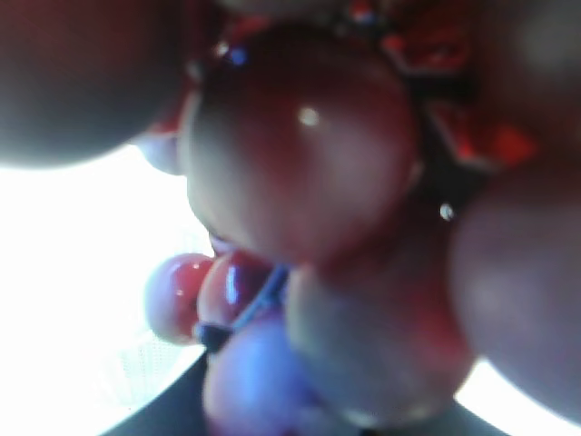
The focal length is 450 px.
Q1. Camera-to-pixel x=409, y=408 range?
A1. 6.1 centimetres

